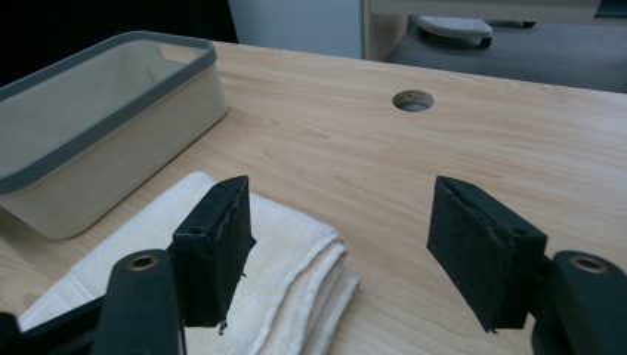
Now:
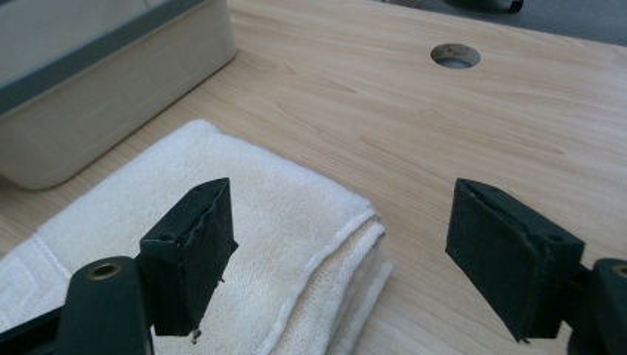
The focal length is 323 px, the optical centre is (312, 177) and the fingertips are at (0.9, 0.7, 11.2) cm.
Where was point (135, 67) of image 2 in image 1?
[143, 131]
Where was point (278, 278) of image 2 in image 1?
[263, 293]
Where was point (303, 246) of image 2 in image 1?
[282, 266]
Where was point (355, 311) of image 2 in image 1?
[327, 317]
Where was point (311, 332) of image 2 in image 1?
[290, 333]
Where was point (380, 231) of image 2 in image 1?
[342, 250]
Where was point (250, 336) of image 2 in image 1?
[242, 339]
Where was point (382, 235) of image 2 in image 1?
[344, 254]
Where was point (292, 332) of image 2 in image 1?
[275, 334]
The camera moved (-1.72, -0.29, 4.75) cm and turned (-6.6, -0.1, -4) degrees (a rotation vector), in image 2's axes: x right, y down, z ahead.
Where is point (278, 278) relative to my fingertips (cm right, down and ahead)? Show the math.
In image 1: (263, 293)
Lens distortion: small
Without the rotation = (263, 293) rotated by (6.6, 0.1, 4) degrees = (259, 249)
Shift in y = 249 - 278 = -29 px
Pixels from centre = 249 - 177 = 72 px
Depth = (focal length × move down - pixels from centre × move ahead) / shift = (323 × (-0.29) - 72 × 4.75) / (-29) = (-93.67 - 342) / (-29) = -435.67 / (-29) = 15.0 cm
Right of the camera = (x - centre x) × depth / focal length = (278 - 312) × 15.0 / 323 = -1.6 cm
Down from the camera = (y - centre y) × depth / focal length = (278 - 177) × 15.0 / 323 = 4.7 cm
From the fingertips = (right, down, depth) - fingertips = (-1.6, 4.7, 15.0) - (0.9, 0.7, 11.2) = (-2.5, 4.0, 3.8) cm
Between the fingers? no
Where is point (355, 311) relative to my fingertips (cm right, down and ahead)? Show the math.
In image 1: (327, 317)
Lens distortion: small
Without the rotation = (327, 317) rotated by (6.6, 0.1, 4) degrees = (319, 275)
Shift in x = 319 - 355 = -36 px
Pixels from centre = 319 - 312 = 7 px
Depth = (focal length × move right - pixels from centre × move ahead) / shift = (323 × (-1.72) - 7 × 4.75) / (-36) = (-555.56 - 33.25) / (-36) = -588.81 / (-36) = 16.4 cm
Right of the camera = (x - centre x) × depth / focal length = (355 - 312) × 16.4 / 323 = 2.2 cm
Down from the camera = (y - centre y) × depth / focal length = (311 - 177) × 16.4 / 323 = 6.8 cm
From the fingertips = (right, down, depth) - fingertips = (2.2, 6.8, 16.4) - (0.9, 0.7, 11.2) = (1.3, 6.1, 5.2) cm
Between the fingers? no
